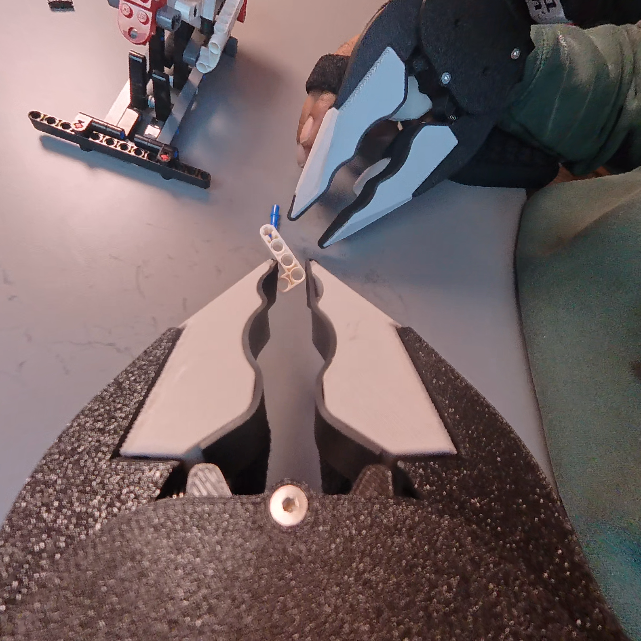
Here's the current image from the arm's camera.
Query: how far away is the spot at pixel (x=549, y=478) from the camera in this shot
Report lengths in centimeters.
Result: About 21.5 cm.
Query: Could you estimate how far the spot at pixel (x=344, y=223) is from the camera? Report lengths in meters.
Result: About 0.201 m from the camera.
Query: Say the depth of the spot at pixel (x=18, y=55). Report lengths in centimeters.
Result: About 18.8 cm.
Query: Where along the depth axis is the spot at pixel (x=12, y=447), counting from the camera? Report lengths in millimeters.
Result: Somewhere near 125 mm.
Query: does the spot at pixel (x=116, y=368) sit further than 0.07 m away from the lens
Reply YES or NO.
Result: YES
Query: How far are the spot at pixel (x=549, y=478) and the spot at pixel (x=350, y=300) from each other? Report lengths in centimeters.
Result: I get 19.4 cm.
